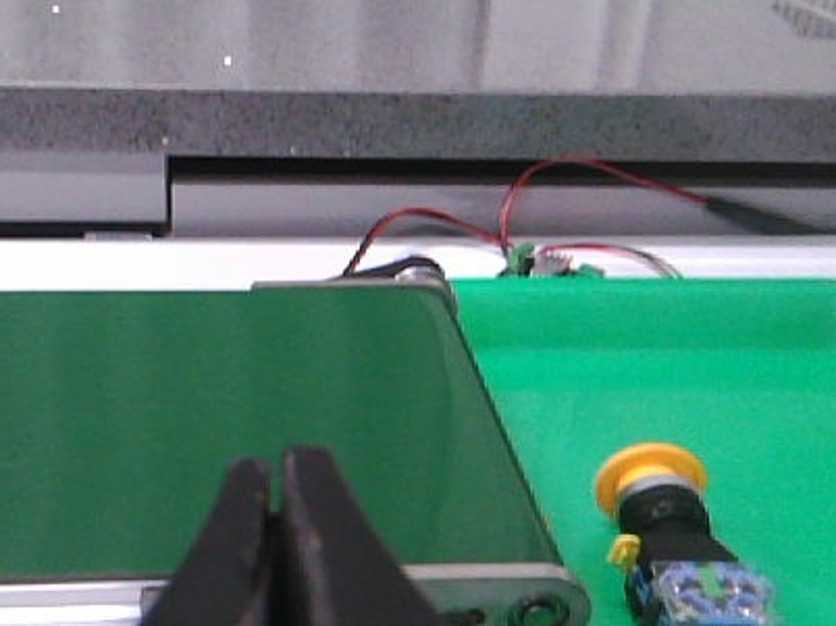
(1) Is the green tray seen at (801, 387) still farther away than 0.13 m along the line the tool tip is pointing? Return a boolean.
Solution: true
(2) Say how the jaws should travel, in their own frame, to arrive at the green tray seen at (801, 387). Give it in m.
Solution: right: 0.233; down: 0.147; forward: 0.316
